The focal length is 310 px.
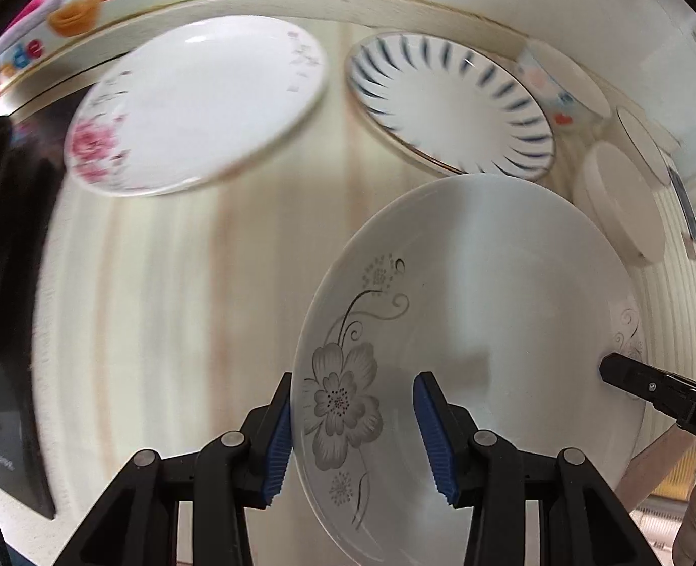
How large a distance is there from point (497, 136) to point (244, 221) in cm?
23.0

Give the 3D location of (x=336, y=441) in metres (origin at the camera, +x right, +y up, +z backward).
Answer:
(-0.005, -0.058, -0.103)

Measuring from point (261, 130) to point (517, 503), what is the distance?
0.867ft

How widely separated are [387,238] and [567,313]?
120 mm

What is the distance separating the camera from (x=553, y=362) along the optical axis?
0.476ft

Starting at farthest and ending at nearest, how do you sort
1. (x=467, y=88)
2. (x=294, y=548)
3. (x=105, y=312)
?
(x=467, y=88) > (x=105, y=312) > (x=294, y=548)

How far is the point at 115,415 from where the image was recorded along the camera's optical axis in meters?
0.158

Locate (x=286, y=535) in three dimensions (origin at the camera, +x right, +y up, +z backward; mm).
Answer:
(-44, -170, -155)

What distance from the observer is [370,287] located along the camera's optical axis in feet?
0.390

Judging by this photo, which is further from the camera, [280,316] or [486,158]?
[486,158]

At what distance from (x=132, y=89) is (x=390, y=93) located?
26.7 cm

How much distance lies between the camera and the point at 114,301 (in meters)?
0.178

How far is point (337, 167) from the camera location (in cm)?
22.5

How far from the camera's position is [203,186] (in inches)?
8.14

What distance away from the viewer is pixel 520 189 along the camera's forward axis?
4.92 inches

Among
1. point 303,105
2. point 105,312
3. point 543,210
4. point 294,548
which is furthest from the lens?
point 303,105

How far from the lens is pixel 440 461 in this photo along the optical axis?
0.070 meters

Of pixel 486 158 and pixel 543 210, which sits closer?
pixel 543 210

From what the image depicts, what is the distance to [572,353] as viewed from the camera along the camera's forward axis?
143 mm

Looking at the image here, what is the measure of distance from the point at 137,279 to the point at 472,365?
0.223 meters

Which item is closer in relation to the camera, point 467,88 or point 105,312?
point 105,312

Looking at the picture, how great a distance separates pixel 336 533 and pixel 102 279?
0.741 feet

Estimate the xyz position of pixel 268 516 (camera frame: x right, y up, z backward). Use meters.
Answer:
(-0.054, -0.154, -0.158)
